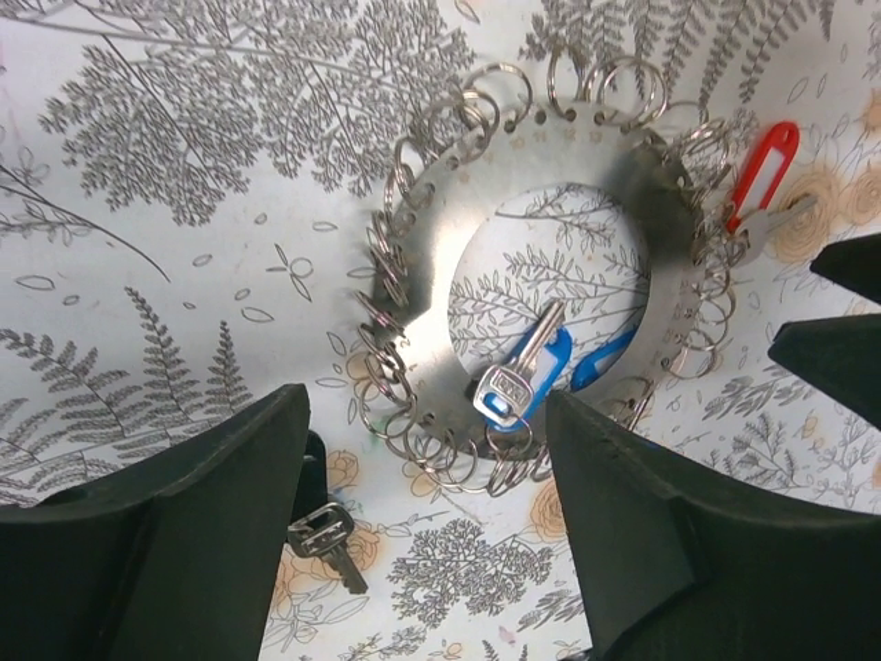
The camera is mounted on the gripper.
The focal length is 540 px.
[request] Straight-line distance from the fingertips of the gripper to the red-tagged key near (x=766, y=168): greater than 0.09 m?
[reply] Yes.
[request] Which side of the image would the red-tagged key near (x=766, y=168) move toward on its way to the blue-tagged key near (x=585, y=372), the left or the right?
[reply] Left.
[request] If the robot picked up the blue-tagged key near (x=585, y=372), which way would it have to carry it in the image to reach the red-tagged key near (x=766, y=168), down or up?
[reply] Up.
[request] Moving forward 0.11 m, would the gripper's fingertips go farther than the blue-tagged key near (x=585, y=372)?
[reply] Yes.
